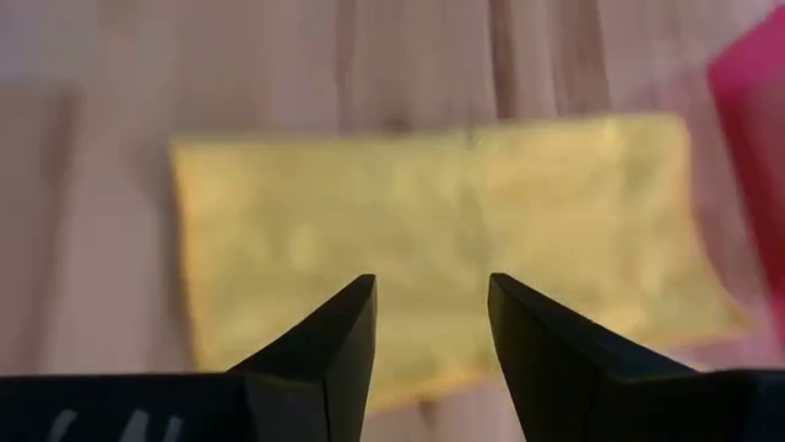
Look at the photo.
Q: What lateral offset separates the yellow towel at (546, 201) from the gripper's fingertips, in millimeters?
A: 81 millimeters to the right.
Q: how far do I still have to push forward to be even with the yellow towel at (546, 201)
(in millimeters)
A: About 135 millimeters.
